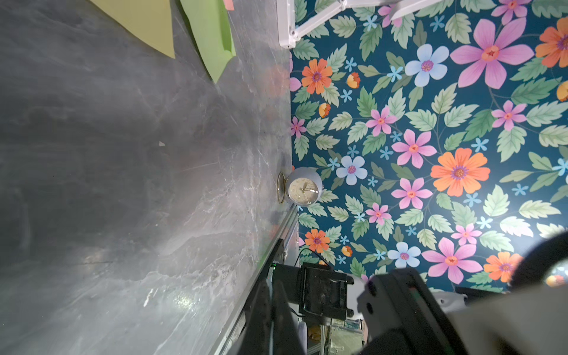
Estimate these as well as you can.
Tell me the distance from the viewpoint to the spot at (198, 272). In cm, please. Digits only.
20.8
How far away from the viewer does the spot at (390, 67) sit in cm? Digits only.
51.5
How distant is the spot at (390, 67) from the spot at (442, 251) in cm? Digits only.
52.0
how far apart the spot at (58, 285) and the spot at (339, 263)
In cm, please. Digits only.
74.0
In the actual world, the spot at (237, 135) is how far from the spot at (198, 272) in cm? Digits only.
16.6
